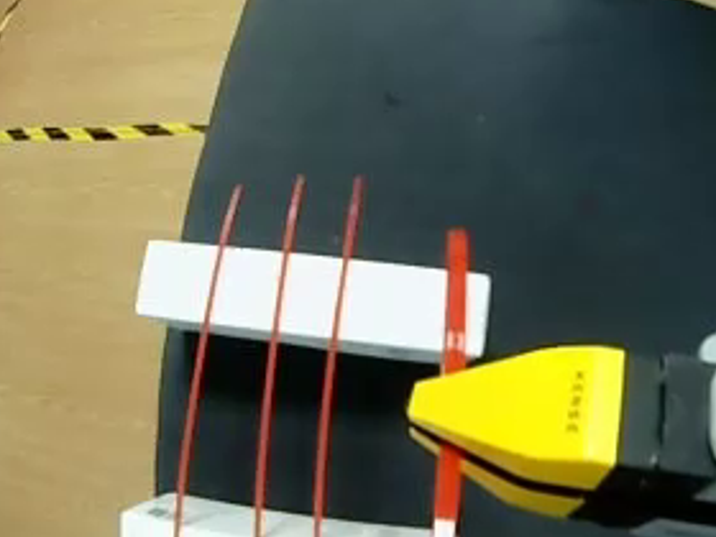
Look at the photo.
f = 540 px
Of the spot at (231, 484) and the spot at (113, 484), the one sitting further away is the spot at (113, 484).
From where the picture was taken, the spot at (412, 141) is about 55.8 cm away.
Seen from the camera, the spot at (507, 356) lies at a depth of 49.5 cm.
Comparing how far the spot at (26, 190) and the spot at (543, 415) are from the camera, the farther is the spot at (26, 190).
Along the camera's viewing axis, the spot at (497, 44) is 58.4 cm out.
